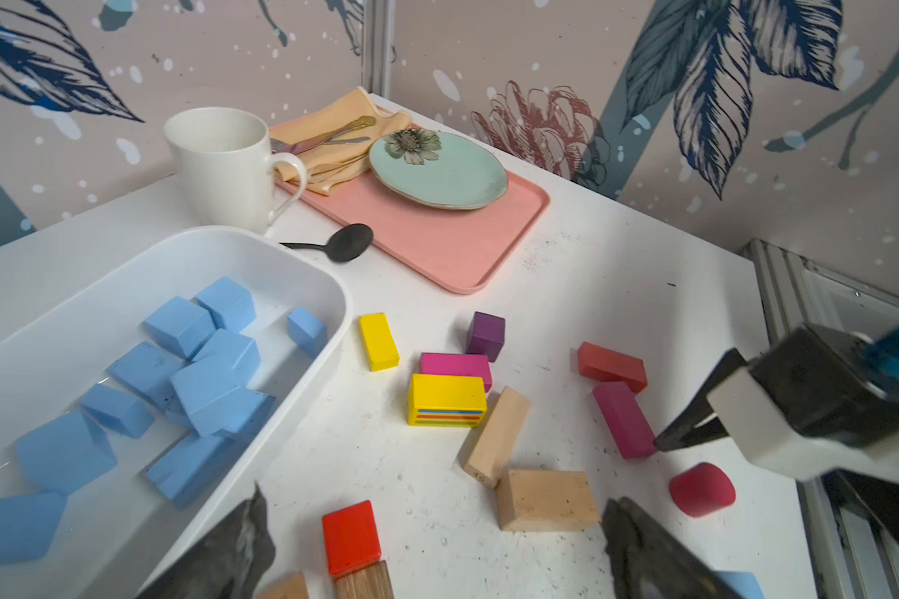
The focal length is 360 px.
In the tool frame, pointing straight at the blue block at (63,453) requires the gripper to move down.
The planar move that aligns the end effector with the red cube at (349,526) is 4.9 centimeters left and 11.1 centimeters down.
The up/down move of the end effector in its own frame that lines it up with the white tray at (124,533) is 11.8 centimeters down.
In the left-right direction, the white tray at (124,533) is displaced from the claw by 18.4 centimeters left.
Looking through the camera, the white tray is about 21.1 centimeters away.
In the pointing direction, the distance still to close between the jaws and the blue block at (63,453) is 8.7 centimeters.
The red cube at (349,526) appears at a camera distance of 20.9 centimeters.
